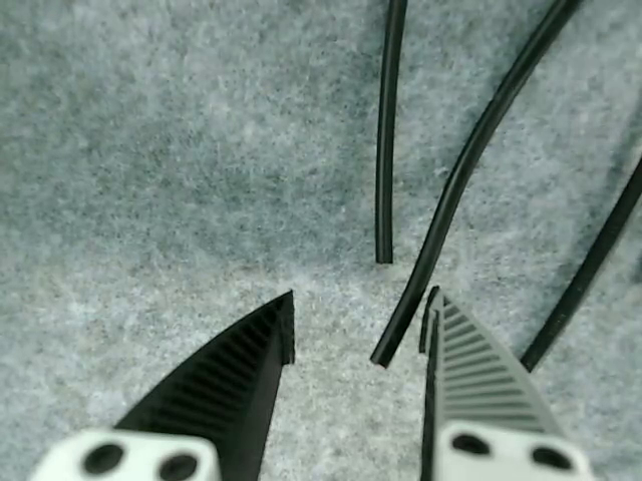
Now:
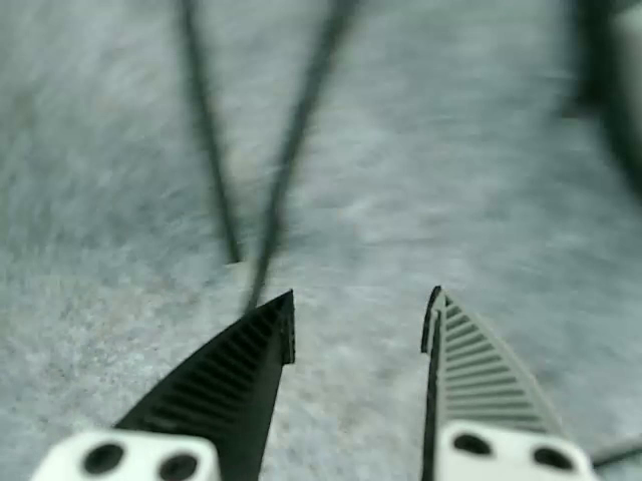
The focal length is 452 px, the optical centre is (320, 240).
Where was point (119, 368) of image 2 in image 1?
[175, 344]
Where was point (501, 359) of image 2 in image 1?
on the gripper
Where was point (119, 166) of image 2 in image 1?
[267, 123]
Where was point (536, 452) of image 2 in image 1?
on the gripper
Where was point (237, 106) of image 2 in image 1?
[423, 94]
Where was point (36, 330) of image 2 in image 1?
[93, 279]
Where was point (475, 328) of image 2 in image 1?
on the gripper
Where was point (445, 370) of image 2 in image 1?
on the gripper
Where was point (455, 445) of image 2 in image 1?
on the gripper
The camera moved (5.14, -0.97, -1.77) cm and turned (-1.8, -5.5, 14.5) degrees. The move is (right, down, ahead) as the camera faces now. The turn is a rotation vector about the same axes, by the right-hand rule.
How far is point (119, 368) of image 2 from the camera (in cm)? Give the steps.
In image 1: (175, 344)
Lens distortion: small
Corrected for the turn = (175, 344) rotated by (1.8, 5.5, -14.5) degrees = (250, 354)
Disparity in x = 250 - 119 = 131 px
Pixels from centre = 250 - 320 = -70 px
Depth = (focal length · move right - pixels from centre · move ahead) / disparity = (452 · 5.14 - (-70) · (-1.77)) / 131 = (2323.28 - 123.9) / 131 = 2199.38 / 131 = 16.8 cm
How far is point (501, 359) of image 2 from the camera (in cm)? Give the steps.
In image 1: it moves with the camera, so can't triangulate
Estimated depth ≈ 9.5 cm
